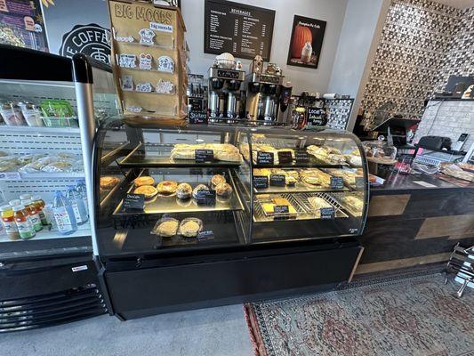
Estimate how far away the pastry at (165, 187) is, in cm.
168.7
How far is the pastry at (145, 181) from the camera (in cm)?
171.2
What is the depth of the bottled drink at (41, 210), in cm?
152.9
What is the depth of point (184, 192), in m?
1.65
